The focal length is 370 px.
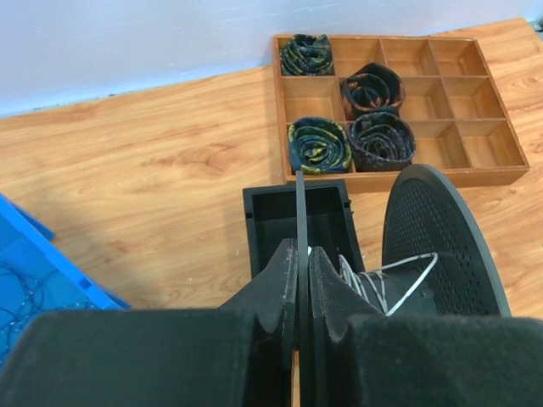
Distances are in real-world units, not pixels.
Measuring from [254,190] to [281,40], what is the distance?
283 millimetres

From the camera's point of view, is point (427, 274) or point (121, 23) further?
point (121, 23)

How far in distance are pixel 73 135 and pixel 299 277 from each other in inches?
20.85

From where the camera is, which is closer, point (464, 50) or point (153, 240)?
point (153, 240)

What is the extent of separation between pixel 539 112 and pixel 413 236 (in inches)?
23.30

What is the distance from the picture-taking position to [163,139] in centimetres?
54.3

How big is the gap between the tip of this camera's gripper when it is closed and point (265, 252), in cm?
32.4

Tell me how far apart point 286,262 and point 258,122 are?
464mm

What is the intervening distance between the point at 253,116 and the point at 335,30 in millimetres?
207

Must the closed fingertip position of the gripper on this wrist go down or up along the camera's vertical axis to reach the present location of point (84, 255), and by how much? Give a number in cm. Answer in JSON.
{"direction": "down", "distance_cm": 4.4}

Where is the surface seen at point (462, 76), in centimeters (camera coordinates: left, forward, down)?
(-30.4, 55.3, -20.2)

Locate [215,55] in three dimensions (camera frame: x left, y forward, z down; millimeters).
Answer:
(85, 581, -230)

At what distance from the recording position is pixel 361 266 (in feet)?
1.262

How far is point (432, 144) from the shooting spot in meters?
0.546

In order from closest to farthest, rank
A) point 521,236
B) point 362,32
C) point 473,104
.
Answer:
point 521,236, point 473,104, point 362,32

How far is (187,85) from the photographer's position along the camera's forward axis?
0.587m

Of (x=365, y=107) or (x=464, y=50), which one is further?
(x=464, y=50)

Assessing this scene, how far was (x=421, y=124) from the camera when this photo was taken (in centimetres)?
52.3

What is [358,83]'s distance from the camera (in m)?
0.525

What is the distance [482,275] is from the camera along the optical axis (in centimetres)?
12.3

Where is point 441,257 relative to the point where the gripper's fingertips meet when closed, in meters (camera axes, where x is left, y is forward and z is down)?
(-0.058, 0.000, 0.003)

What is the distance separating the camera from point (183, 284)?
1.487 ft

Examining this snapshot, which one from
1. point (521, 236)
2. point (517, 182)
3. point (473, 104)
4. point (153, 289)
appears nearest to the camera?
point (153, 289)

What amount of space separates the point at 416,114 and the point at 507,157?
0.501 ft

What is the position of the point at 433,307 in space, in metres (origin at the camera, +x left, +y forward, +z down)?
(-0.070, 0.153, 0.045)

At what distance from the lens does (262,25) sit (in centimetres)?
55.6

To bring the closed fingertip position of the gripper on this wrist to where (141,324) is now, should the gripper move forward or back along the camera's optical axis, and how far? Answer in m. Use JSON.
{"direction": "back", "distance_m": 0.114}
